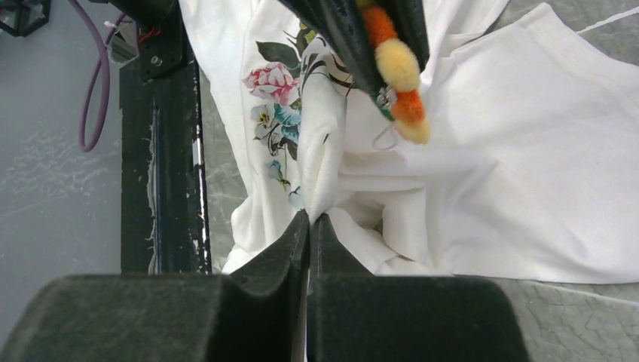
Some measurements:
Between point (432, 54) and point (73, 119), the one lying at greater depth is point (73, 119).
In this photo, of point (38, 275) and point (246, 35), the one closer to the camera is point (246, 35).
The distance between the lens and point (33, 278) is 414 mm.
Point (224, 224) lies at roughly 320 mm from the camera.
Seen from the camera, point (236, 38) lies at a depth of 367 mm.
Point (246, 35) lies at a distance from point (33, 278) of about 409 mm.
